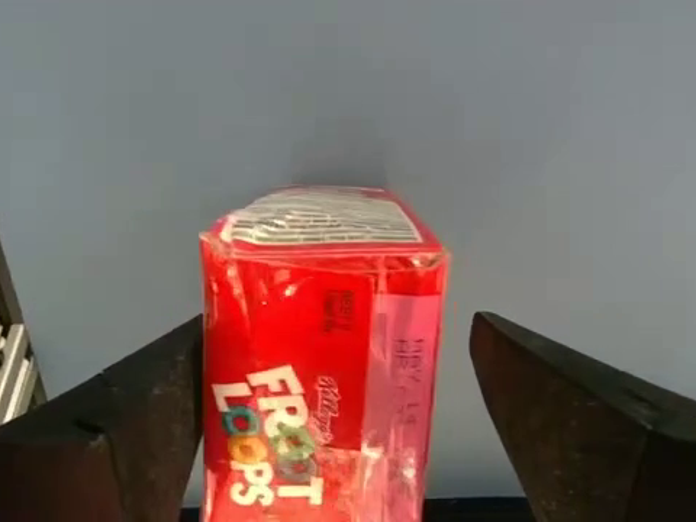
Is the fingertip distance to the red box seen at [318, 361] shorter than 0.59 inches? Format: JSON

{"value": false}

